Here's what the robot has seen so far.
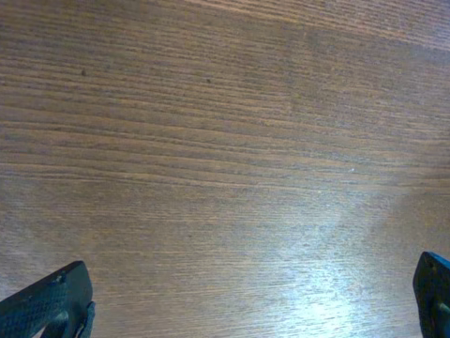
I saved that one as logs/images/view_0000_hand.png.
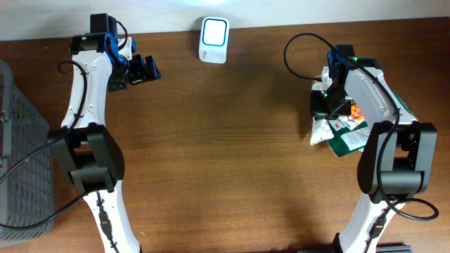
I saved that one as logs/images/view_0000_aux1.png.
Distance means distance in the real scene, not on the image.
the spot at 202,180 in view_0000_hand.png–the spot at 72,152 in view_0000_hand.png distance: 76 millimetres
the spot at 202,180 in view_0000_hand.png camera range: 193 millimetres
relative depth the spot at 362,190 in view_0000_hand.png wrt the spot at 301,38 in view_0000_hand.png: 29 millimetres
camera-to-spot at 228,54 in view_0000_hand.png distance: 180 millimetres
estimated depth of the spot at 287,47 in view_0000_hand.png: 185 millimetres
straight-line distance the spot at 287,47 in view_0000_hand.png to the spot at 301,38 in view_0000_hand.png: 11 millimetres
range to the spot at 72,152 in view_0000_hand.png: 178 millimetres
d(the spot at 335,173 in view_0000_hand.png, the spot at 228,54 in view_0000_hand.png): 107 millimetres
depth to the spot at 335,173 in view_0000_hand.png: 208 millimetres
